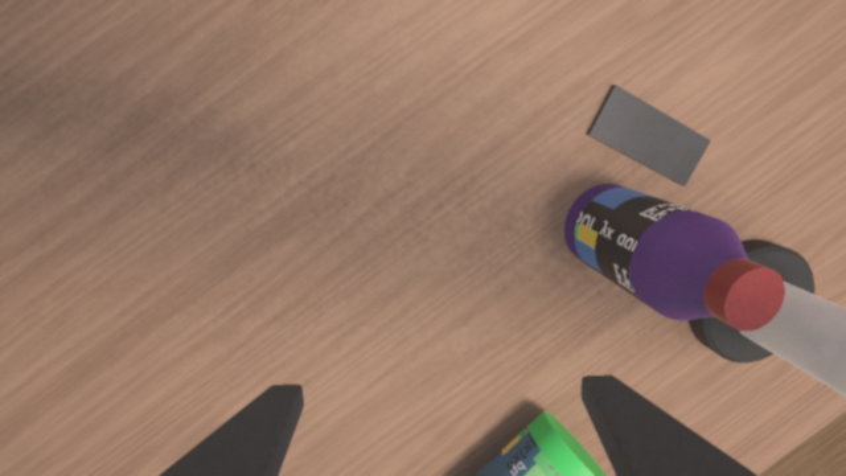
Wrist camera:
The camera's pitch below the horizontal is 70 degrees.
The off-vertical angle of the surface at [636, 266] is 0 degrees.
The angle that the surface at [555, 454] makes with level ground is 58 degrees.
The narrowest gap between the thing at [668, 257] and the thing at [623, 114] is 0.7 inches.
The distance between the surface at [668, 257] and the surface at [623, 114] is 4.5 inches.
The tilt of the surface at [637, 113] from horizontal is 0 degrees.
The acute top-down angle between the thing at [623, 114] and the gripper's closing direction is 28 degrees.
